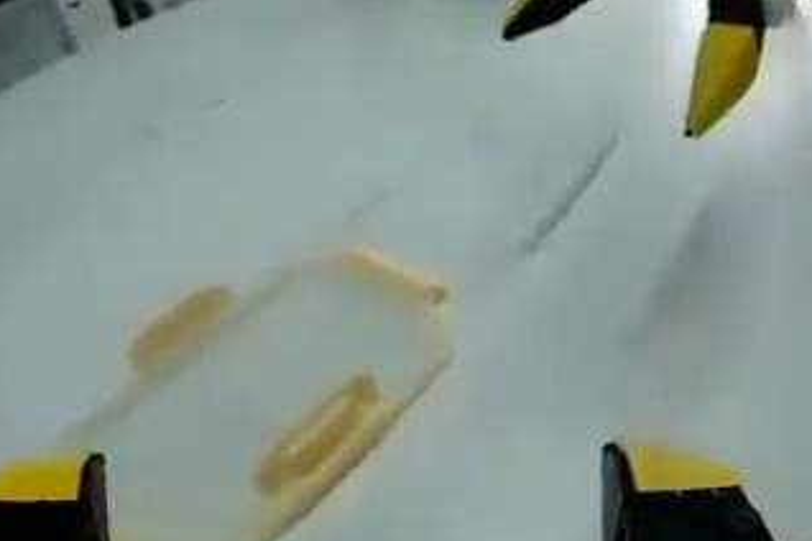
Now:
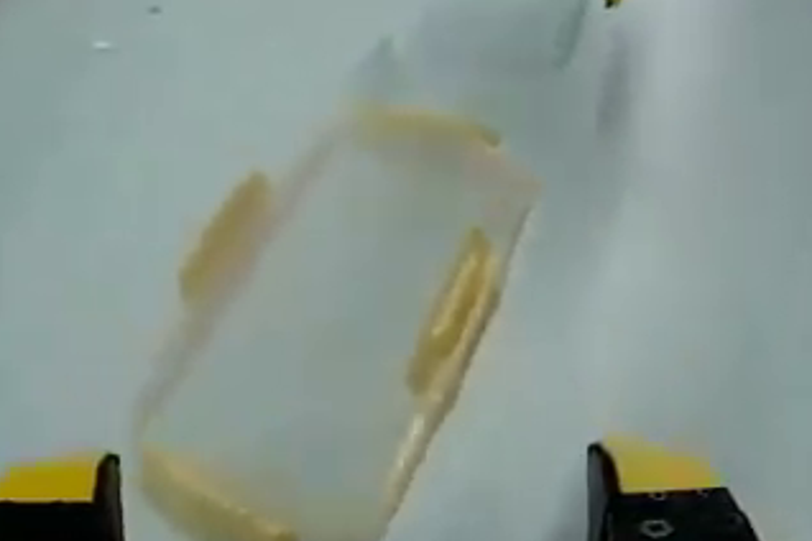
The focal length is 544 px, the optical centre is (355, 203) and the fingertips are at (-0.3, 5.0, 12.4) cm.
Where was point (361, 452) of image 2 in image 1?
[206, 523]
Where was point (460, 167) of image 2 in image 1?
[394, 317]
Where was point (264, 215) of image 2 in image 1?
[217, 320]
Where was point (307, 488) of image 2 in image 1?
out of view
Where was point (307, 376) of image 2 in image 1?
[198, 456]
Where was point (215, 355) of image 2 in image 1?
[139, 420]
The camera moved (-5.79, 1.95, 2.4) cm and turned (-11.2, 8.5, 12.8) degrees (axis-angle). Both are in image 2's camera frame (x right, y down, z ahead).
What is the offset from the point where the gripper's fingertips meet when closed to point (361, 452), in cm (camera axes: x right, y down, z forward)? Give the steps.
Same point in image 1: (206, 523)
Lens distortion: large, but it mostly cancels out here
Corrected for the turn = (206, 523) rotated by (11.2, -8.5, -12.8) degrees = (195, 435)
Disparity in x = 195 - 361 = -166 px
Pixels from centre = 195 - 355 = -160 px
Depth = (focal length * move right - pixels from centre * move ahead) / disparity = (544 * (-5.79) - (-160) * 2.4) / (-166) = (-3149.76 - (-384)) / (-166) = -2765.76 / (-166) = 16.7 cm
Right of the camera ~ 0.2 cm
Down from the camera ~ 8.3 cm
Offset = (right, down, depth) - fingertips = (0.2, 8.3, 16.7) - (-0.3, 5.0, 12.4) = (0.5, 3.3, 4.3) cm
Is that point where the fingertips would close? no
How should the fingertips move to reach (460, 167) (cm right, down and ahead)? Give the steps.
Same point in image 1: (394, 317)
Lens distortion: small
Corrected for the turn = (394, 317) rotated by (11.2, -8.5, -12.8) degrees = (326, 207)
Disparity in x = 326 - 460 = -134 px
Pixels from centre = 326 - 355 = -29 px
Depth = (focal length * move right - pixels from centre * move ahead) / disparity = (544 * (-5.79) - (-29) * 2.4) / (-134) = (-3149.76 - (-69.6)) / (-134) = -3080.16 / (-134) = 23.0 cm
Right of the camera = (x - centre x) * depth / focal length = (460 - 355) * 23.0 / 544 = 4.4 cm
Down from the camera = (y - centre y) * depth / focal length = (167 - 203) * 23.0 / 544 = -1.5 cm
Offset = (right, down, depth) - fingertips = (4.4, -1.5, 23.0) - (-0.3, 5.0, 12.4) = (4.7, -6.5, 10.6) cm
Is that point where the fingertips would close? no
